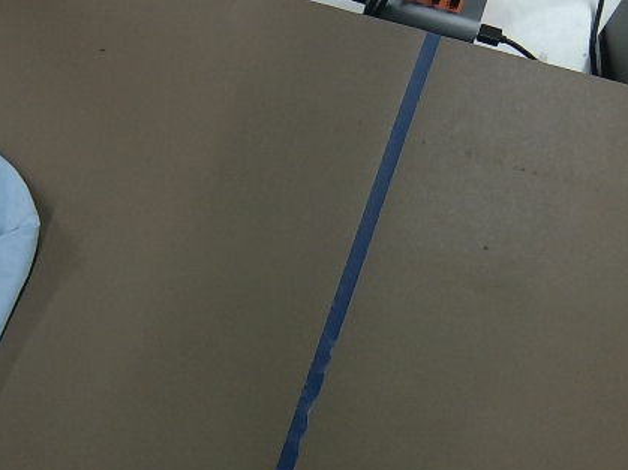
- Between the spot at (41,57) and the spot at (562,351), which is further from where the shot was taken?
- The spot at (41,57).
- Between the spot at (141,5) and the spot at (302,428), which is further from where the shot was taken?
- The spot at (141,5).
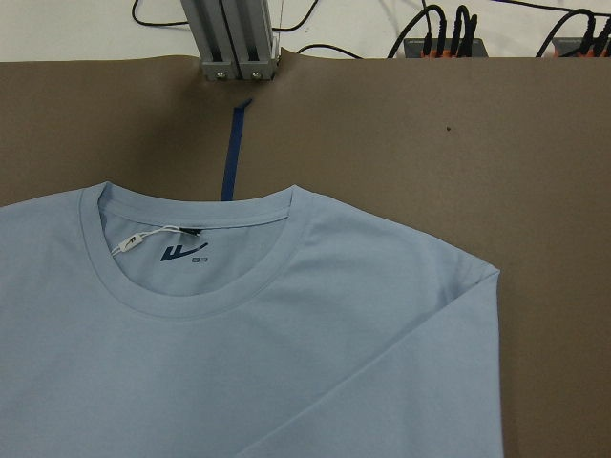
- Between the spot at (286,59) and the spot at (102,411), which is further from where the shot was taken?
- The spot at (286,59).
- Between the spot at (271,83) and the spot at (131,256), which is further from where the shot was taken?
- The spot at (271,83).
